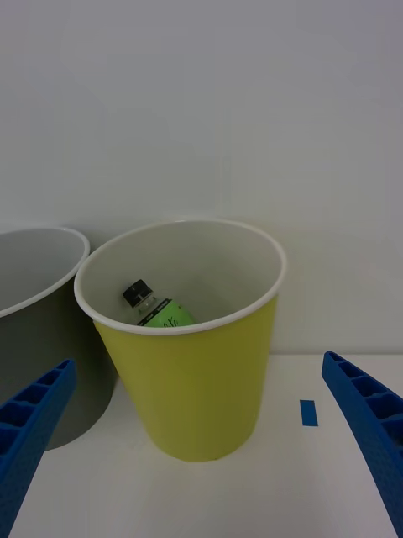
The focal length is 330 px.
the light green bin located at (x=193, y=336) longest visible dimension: 26.0 centimeters
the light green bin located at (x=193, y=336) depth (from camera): 25.1 centimeters
